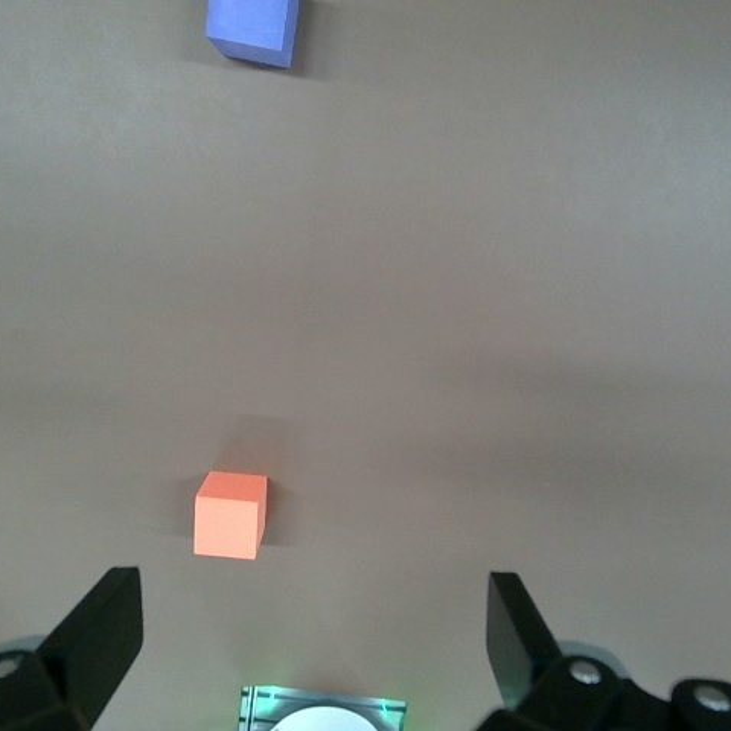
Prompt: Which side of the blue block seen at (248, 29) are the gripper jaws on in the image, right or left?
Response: right

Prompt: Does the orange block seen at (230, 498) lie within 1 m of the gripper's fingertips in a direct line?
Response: Yep

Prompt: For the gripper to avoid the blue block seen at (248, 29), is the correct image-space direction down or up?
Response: down

